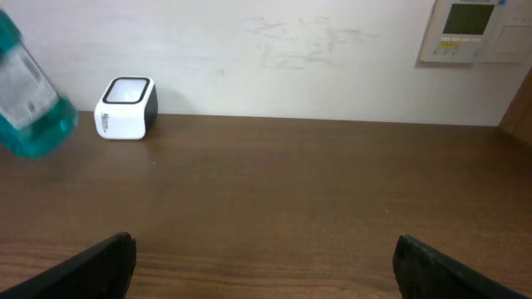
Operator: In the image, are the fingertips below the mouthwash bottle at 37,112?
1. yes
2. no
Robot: 1. yes
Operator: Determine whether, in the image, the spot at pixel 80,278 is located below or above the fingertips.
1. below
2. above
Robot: 1. below
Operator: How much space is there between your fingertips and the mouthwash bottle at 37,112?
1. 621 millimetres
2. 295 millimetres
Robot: 2. 295 millimetres
